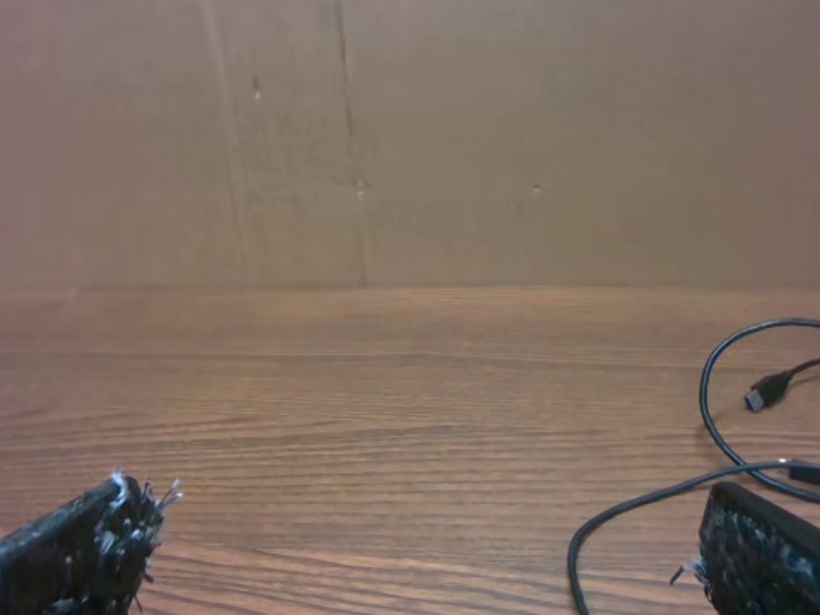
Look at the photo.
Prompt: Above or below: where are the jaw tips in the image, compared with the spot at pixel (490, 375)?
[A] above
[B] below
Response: B

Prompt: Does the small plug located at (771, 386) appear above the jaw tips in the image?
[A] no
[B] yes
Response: B

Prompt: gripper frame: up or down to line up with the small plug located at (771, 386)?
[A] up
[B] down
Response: B

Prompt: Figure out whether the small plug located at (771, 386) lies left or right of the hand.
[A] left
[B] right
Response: B

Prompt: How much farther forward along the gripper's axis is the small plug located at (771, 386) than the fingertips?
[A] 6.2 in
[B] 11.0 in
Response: B

